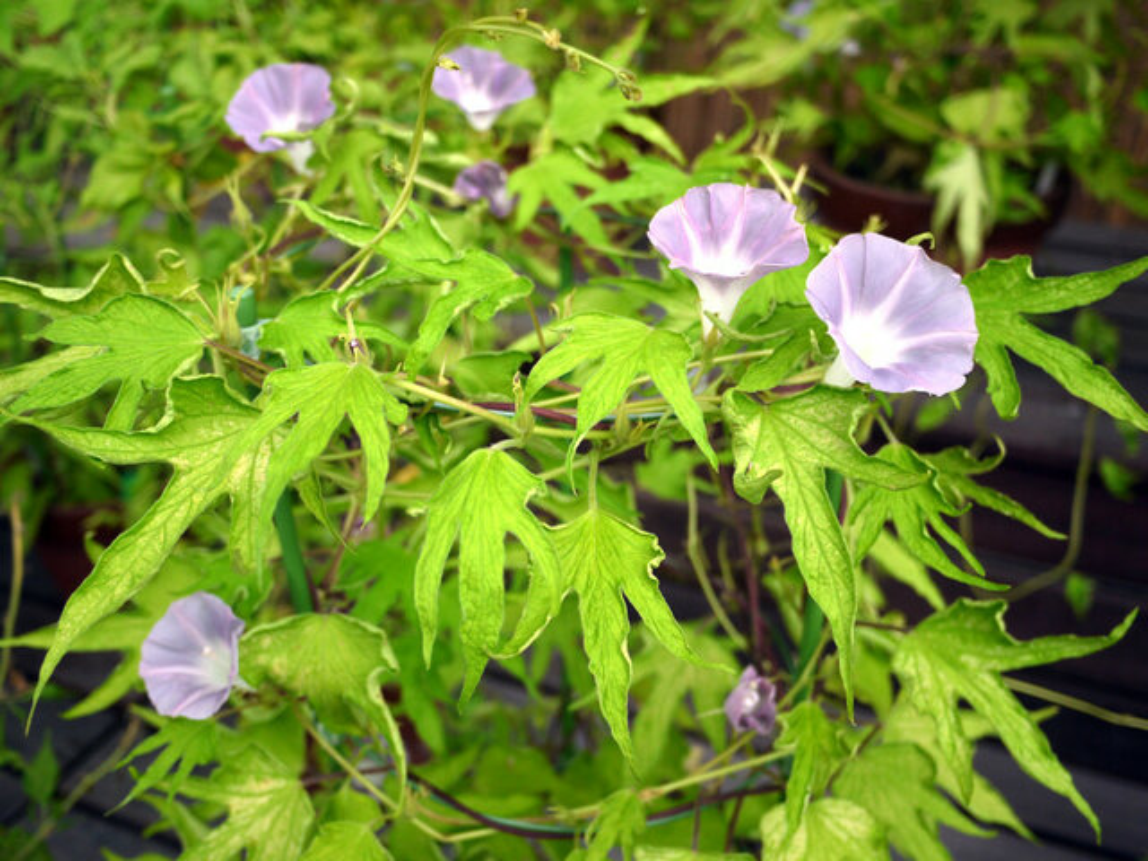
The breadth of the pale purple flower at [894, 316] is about 5.3 cm.
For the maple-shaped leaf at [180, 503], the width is 11.4 cm.
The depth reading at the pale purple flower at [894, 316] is 43.9 cm.
